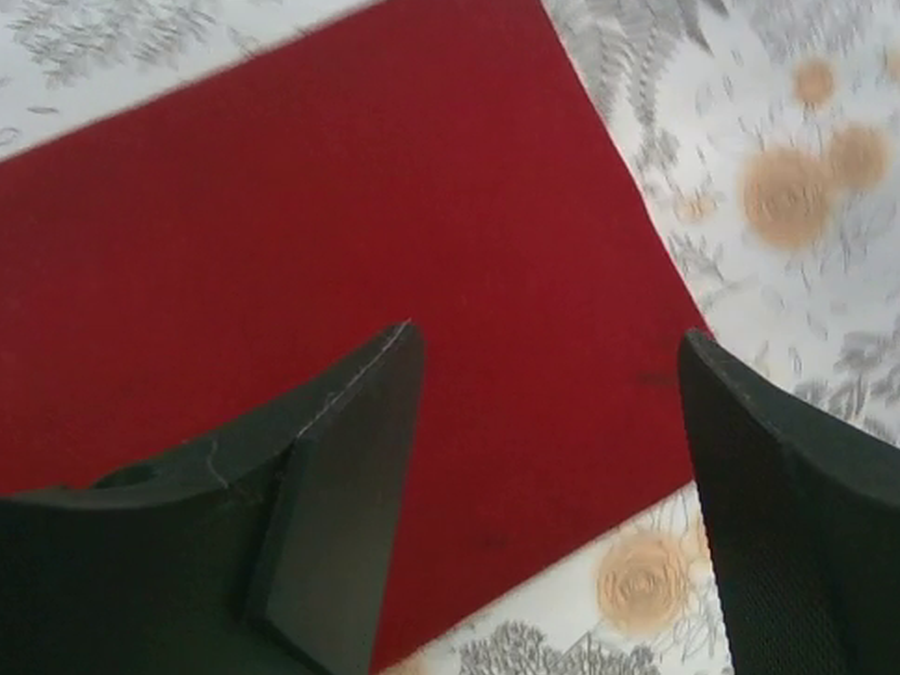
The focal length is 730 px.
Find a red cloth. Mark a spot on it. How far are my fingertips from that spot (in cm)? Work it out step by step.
Where the fingertips would meet: pixel (543, 346), depth ≈ 14.9 cm
Red cloth: pixel (179, 259), depth ≈ 24.3 cm
Forward = object depth - fingertip depth = 24.3 - 14.9 = 9.4 cm
Right of the fingertips ≈ -12.3 cm
Down from the fingertips ≈ -1.7 cm
Distance = √(forward² + right² + down²) = √(9.4² + (-12.3)² + (-1.7)²) = 15.6 cm
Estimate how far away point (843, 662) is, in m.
0.068
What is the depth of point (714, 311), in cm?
30.8
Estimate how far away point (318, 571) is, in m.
0.088
